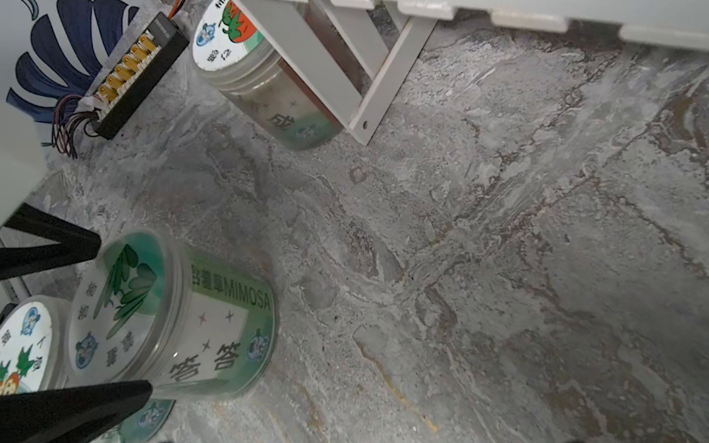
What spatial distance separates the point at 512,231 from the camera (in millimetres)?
222

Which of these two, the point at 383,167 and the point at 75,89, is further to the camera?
the point at 75,89

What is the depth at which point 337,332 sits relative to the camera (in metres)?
0.25

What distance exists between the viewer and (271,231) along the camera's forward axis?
0.31 metres

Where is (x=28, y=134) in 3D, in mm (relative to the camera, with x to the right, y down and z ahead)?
(-111, -28, 150)

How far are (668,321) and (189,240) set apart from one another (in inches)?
12.75

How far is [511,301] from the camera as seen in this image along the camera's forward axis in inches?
8.25

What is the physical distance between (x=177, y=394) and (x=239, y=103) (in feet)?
0.56

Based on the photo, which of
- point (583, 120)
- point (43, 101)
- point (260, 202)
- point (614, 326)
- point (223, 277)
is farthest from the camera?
point (43, 101)

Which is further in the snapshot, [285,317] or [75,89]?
[75,89]

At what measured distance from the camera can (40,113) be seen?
0.59m

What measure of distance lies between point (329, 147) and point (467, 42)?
0.385ft

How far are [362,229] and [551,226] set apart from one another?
0.372 feet

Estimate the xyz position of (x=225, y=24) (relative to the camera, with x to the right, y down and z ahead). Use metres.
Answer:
(-0.081, -0.115, 0.272)

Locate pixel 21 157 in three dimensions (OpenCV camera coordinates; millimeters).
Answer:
(-108, -19, 143)

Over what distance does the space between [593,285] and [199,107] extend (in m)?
0.37

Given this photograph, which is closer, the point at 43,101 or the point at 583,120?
the point at 583,120

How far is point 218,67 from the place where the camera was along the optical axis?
0.26 meters

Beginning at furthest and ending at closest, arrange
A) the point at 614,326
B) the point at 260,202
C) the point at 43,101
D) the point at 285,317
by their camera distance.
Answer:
the point at 43,101
the point at 260,202
the point at 285,317
the point at 614,326

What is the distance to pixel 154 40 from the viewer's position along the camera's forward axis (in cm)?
48.4

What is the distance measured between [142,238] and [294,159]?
0.13 m

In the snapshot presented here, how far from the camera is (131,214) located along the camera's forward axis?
40.6cm

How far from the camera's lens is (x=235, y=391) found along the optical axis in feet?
0.86
